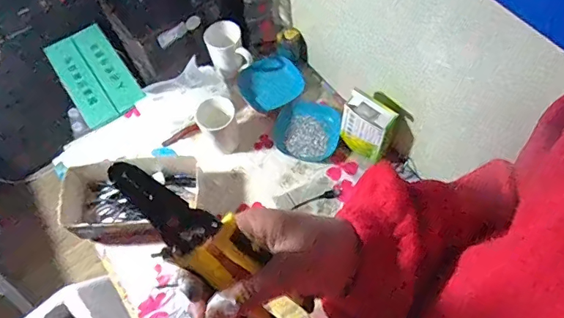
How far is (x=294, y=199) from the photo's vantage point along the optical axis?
93.4cm

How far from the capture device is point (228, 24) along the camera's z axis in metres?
1.00

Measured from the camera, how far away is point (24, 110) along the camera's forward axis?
1302 mm

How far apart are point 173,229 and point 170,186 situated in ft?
2.11

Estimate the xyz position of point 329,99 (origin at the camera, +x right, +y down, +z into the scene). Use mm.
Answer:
(107, -134, 1015)

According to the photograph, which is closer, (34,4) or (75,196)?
(75,196)

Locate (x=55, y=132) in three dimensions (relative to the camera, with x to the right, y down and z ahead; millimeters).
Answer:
(-680, -80, 1361)

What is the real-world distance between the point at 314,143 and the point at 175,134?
297 mm

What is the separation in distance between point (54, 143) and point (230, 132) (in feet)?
2.32

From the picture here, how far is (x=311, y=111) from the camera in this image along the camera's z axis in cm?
100.5

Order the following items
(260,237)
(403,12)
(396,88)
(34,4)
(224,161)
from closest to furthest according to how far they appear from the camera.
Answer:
1. (260,237)
2. (403,12)
3. (396,88)
4. (224,161)
5. (34,4)

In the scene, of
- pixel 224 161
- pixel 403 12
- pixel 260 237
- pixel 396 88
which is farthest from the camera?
pixel 224 161

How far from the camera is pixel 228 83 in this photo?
1024 millimetres

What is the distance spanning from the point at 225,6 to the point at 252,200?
0.42 meters

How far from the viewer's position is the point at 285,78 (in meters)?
1.02

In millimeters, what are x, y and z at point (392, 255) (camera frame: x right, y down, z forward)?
(74, 64, 301)

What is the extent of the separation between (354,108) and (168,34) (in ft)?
1.35

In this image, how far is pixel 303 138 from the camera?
0.99m

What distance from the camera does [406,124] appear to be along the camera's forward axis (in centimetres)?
88.8

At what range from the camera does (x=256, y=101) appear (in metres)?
1.02

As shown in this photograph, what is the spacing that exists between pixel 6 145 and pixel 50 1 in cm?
47.9

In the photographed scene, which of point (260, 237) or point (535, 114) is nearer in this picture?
point (260, 237)

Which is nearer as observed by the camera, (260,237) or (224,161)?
(260,237)
